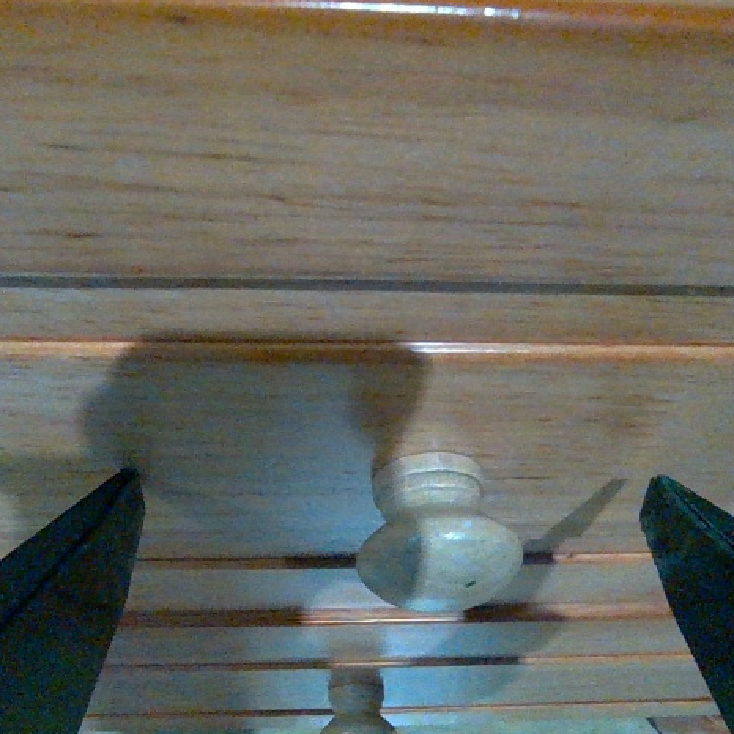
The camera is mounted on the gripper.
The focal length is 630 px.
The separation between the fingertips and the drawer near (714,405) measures 0.05 metres.
